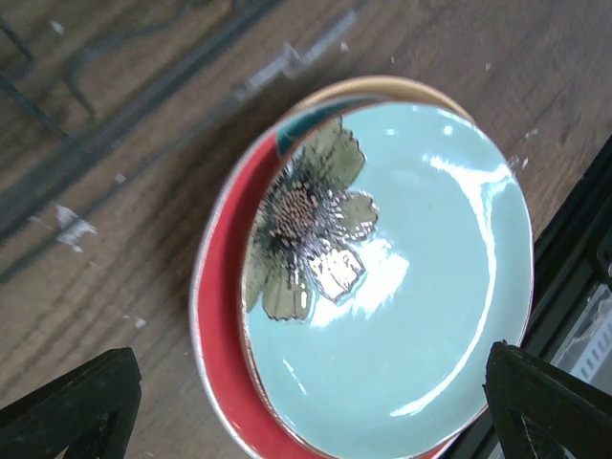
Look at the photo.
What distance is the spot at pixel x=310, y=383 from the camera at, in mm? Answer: Roughly 197 millimeters.
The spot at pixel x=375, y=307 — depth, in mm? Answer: Roughly 217 millimeters.
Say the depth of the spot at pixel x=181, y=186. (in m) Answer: Roughly 0.193 meters.
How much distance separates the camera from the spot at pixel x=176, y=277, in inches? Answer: Roughly 7.8 inches.
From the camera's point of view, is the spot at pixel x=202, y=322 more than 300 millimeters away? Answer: No.
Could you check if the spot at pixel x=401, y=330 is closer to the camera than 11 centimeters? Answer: No.
